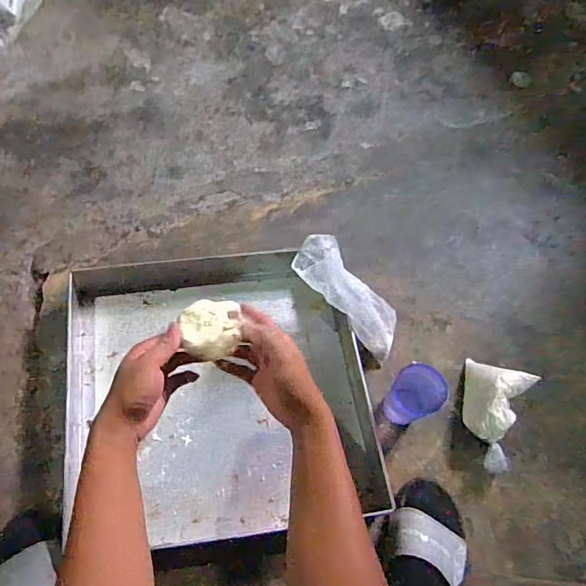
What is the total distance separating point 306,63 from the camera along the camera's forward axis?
1181 mm

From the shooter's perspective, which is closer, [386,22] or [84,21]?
[84,21]

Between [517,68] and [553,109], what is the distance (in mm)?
165

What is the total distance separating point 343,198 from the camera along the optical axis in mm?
1002

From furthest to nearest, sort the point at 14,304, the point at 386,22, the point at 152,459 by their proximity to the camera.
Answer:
the point at 386,22, the point at 14,304, the point at 152,459

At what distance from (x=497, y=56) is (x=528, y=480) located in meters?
1.015

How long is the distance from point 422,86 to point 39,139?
2.790 feet

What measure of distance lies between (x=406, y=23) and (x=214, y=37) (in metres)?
0.486

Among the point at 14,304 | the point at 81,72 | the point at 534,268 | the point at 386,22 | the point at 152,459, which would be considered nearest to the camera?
the point at 152,459

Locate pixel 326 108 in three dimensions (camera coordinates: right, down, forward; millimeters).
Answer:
(70, -403, 1119)

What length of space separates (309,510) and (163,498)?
328 mm

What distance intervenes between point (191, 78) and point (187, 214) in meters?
0.378

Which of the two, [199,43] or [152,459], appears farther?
[199,43]

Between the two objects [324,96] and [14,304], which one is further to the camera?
[324,96]

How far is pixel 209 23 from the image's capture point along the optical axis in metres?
1.218

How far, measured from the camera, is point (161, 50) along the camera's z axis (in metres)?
1.155

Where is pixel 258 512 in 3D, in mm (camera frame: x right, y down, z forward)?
(-51, 324, 676)

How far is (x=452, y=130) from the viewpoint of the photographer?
43.78 inches

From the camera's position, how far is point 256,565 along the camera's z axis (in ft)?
2.099

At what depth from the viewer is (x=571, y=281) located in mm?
925

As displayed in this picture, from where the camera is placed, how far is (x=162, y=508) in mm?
665

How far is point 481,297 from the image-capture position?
0.889m

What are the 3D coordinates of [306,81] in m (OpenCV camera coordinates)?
(0.025, -0.475, 1.152)
